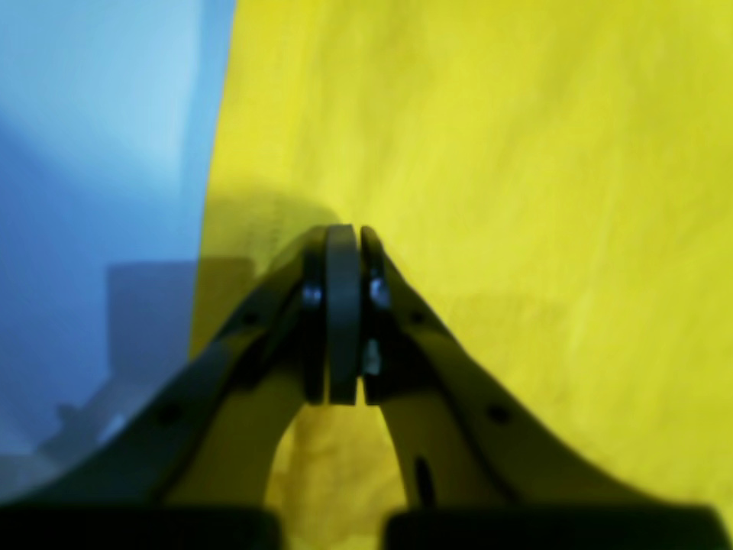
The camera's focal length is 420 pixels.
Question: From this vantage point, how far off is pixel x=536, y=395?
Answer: 6.1 in.

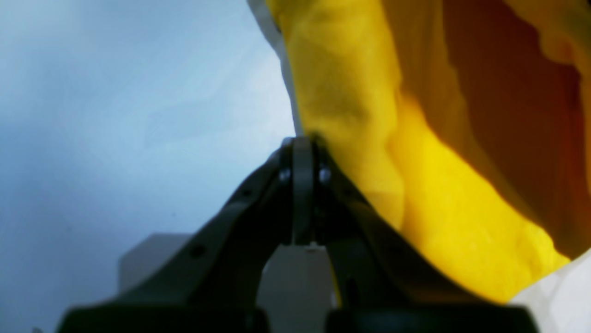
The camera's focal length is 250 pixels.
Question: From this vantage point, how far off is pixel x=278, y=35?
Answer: 5.0 in.

